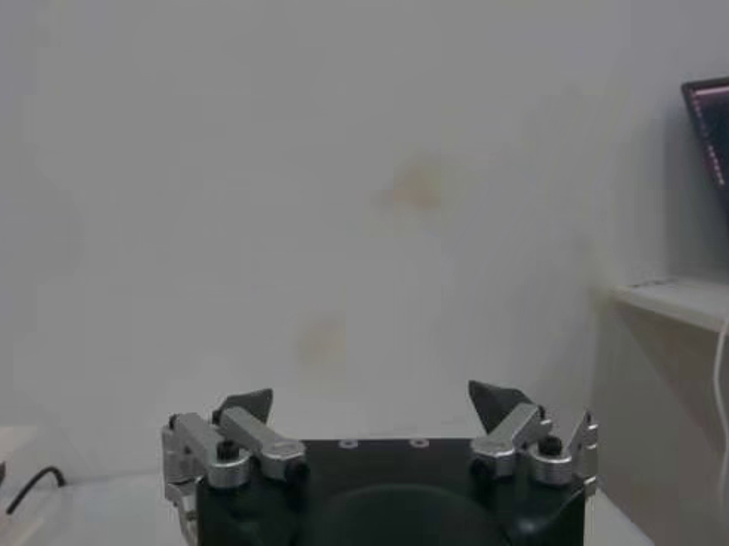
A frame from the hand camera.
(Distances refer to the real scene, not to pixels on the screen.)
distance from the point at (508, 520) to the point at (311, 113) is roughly 54.9 centimetres
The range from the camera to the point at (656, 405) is 69.8 centimetres.
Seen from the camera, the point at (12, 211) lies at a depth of 57.4 centimetres.
